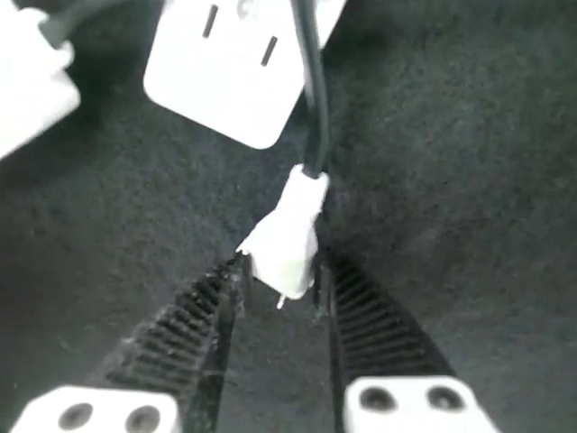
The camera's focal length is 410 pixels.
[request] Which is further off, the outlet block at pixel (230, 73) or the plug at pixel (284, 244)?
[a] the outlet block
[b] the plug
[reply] b
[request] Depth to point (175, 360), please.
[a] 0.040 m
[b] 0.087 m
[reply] b
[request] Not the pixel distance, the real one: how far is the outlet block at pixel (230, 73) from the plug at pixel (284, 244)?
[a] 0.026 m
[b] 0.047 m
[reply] b
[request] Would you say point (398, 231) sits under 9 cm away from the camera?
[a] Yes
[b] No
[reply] b
